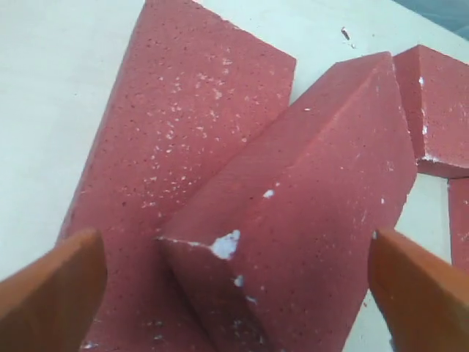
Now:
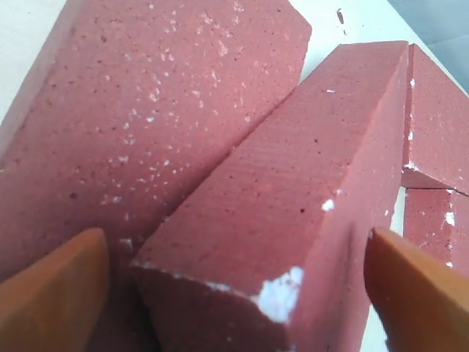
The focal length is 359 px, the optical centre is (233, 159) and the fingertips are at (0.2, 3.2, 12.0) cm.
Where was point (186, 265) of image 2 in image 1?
[180, 235]
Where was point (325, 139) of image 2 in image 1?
[286, 149]
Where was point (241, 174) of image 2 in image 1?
[224, 180]
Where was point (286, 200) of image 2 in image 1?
[244, 193]
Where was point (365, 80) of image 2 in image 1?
[336, 95]
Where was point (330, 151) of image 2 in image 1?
[285, 157]
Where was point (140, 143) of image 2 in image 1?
[163, 167]
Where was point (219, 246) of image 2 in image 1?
[200, 223]
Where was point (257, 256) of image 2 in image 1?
[218, 226]
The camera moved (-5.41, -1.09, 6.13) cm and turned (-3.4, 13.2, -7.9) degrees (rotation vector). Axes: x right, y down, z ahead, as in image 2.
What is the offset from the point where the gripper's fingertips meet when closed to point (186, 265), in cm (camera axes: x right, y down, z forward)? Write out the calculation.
Same point in image 1: (180, 235)
Lens distortion: small
Corrected for the turn = (180, 235) rotated by (3.4, -13.2, 7.9) degrees = (83, 203)
Shift in x = 83 − 186 = -103 px
Pixels from centre = 83 − 233 = -150 px
Depth = (focal length × move right − pixels from centre × move ahead) / shift = (359 × (-5.41) − (-150) × 6.13) / (-103) = (-1942.19 − (-919.5)) / (-103) = -1022.69 / (-103) = 9.9 cm
Right of the camera = (x − centre x) × depth / focal length = (186 − 233) × 9.9 / 359 = -1.3 cm
Down from the camera = (y − centre y) × depth / focal length = (265 − 159) × 9.9 / 359 = 2.9 cm
From the fingertips = (right, down, depth) − fingertips = (-1.3, 2.9, 9.9) − (0.2, 3.2, 12.0) = (-1.5, -0.3, -2.1) cm
If I closed now, would that point be between the fingertips? yes
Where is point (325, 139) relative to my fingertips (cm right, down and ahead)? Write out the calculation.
Same point in image 1: (286, 149)
Lens distortion: small
Corrected for the turn = (286, 149) rotated by (3.4, -13.2, 7.9) degrees = (205, 129)
Shift in x = 205 − 325 = -120 px
Pixels from centre = 205 − 233 = -28 px
Depth = (focal length × move right − pixels from centre × move ahead) / shift = (359 × (-5.41) − (-28) × 6.13) / (-120) = (-1942.19 − (-171.64)) / (-120) = -1770.55 / (-120) = 14.8 cm
Right of the camera = (x − centre x) × depth / focal length = (325 − 233) × 14.8 / 359 = 3.8 cm
Down from the camera = (y − centre y) × depth / focal length = (139 − 159) × 14.8 / 359 = -0.8 cm
From the fingertips = (right, down, depth) − fingertips = (3.8, -0.8, 14.8) − (0.2, 3.2, 12.0) = (3.6, -4.0, 2.8) cm
If I closed now, would that point be between the fingertips? no
